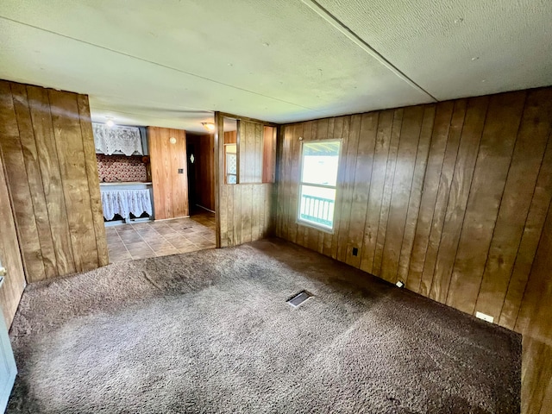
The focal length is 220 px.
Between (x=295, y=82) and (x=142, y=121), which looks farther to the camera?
(x=142, y=121)

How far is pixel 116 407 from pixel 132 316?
88 cm

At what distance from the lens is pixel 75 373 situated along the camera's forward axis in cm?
146

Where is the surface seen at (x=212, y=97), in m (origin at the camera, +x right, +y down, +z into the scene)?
(-0.74, -1.28, 2.52)

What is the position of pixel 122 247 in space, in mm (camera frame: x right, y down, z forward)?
(-2662, 693, 3719)

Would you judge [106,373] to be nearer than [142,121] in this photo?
Yes

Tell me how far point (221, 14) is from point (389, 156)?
7.97 ft

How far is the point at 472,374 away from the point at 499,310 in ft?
2.89

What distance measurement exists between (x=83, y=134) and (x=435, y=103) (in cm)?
406

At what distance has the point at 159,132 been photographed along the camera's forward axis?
16.7ft

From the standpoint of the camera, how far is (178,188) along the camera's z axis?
562 centimetres

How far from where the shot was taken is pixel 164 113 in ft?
11.5

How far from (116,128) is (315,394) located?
5867 mm

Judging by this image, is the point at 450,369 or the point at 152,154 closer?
the point at 450,369

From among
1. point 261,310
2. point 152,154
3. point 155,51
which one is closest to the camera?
point 155,51

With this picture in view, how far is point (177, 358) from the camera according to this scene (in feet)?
5.31

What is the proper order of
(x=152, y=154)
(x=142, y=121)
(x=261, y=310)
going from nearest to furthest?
(x=261, y=310) < (x=142, y=121) < (x=152, y=154)

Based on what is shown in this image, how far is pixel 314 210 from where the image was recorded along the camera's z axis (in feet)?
12.4

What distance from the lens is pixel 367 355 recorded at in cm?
172

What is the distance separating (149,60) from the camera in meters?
1.58

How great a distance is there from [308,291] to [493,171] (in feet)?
7.27

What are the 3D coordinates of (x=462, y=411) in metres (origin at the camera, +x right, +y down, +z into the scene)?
(1.15, 1.27, 1.33)

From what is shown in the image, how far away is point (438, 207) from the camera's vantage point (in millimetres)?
2385
